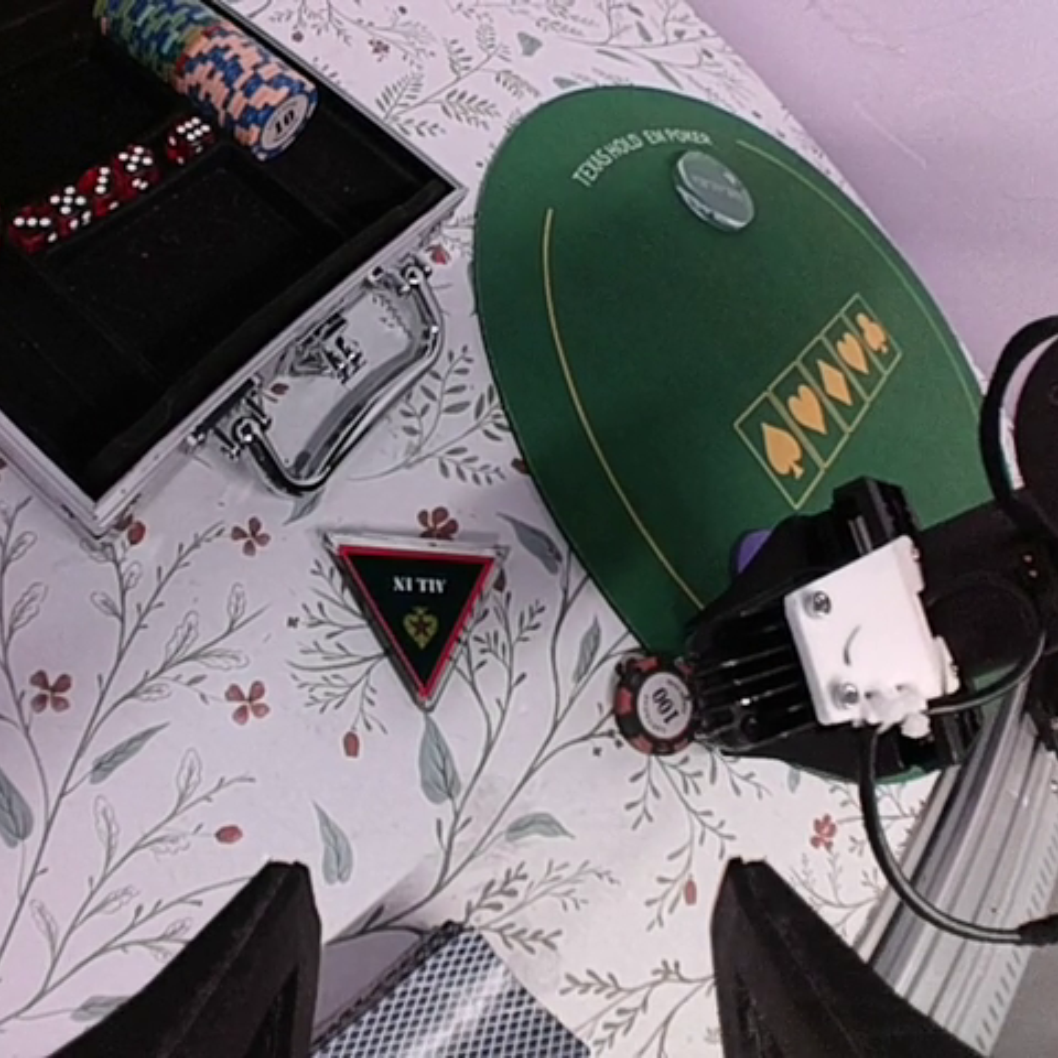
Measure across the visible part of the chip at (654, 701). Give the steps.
Real size: about 3.9 cm
Endpoints: (654, 655), (654, 754)
Size in pixels = 754 - 655 = 99 px
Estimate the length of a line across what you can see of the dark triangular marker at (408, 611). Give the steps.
Real size: about 4.7 cm
Endpoints: (403, 680), (414, 546)
Size in pixels = sqrt((414 - 403)^2 + (680 - 546)^2) = 134 px
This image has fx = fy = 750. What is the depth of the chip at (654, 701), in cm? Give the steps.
Distance = focal length * real size / size in pixels = 750 * 3.9 / 99 = 29.5 cm
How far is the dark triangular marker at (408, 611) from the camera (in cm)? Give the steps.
Distance = focal length * real size / size in pixels = 750 * 4.7 / 134 = 26.3 cm
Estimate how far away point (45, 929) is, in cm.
16.6
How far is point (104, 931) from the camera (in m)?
0.174
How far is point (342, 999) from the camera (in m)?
0.197
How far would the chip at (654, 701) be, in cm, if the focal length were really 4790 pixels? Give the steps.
Distance = focal length * real size / size in pixels = 4790 * 3.9 / 99 = 188.7 cm
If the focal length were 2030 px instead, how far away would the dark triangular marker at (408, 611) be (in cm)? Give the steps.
Distance = focal length * real size / size in pixels = 2030 * 4.7 / 134 = 71.2 cm
